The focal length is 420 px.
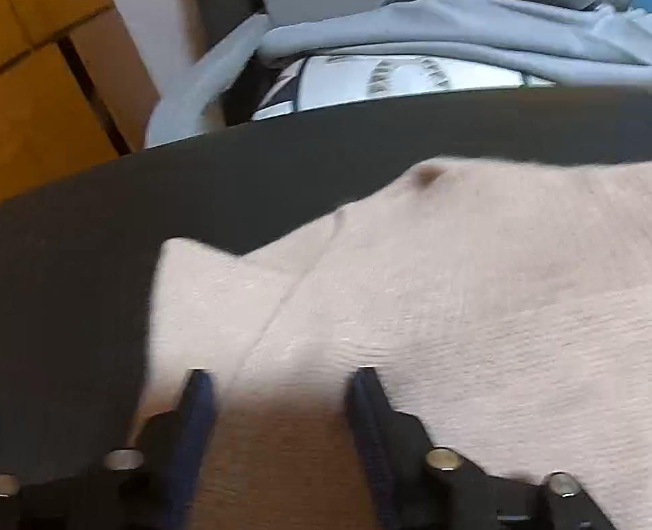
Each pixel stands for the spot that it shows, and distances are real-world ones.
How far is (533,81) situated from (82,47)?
40.24 inches

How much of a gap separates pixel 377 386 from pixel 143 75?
1.268 m

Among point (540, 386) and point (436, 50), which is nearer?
point (540, 386)

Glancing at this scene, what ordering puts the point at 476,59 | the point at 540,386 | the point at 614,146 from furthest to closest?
the point at 476,59 > the point at 614,146 > the point at 540,386

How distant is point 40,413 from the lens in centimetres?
16.0

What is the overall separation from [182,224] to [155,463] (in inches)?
7.47

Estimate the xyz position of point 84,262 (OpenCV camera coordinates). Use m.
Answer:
(-0.159, -0.001, 0.242)

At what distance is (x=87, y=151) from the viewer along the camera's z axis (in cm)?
86.4

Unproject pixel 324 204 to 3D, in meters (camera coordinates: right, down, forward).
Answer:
(0.000, -0.031, 0.215)

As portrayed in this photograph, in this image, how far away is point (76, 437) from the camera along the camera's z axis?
0.481ft

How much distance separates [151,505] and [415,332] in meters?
0.091

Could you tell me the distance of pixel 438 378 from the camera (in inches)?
4.55

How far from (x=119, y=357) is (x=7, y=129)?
808mm

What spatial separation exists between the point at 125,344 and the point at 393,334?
12.9 centimetres

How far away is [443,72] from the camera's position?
49.3cm

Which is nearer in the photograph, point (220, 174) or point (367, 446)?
point (367, 446)

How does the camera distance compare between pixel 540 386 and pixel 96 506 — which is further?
pixel 540 386

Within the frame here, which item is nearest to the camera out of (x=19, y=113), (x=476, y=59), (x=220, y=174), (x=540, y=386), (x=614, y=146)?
(x=540, y=386)

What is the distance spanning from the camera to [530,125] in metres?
0.222

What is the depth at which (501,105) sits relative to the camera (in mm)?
244

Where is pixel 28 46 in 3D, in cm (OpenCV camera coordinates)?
(-66.9, -51.6, 68.0)

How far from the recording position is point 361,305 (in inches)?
5.45

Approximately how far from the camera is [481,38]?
0.489 m
